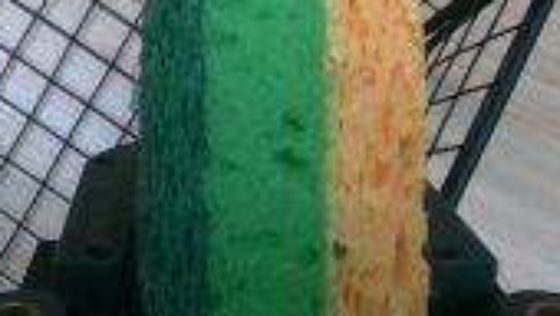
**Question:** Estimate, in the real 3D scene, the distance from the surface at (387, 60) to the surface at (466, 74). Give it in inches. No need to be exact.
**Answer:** 6 inches

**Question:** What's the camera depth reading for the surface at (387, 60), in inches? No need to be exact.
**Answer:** 3 inches

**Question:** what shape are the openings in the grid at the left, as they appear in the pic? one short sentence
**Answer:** They look diamond-shaped.

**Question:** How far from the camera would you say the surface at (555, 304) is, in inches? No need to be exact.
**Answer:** 3 inches

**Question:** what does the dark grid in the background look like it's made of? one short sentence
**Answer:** It looks like it's made of metal wire.

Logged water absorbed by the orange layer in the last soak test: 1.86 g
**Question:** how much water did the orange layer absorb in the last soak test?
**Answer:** 1.86 g

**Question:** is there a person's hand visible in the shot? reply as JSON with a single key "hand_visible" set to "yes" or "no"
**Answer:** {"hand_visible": "no"}

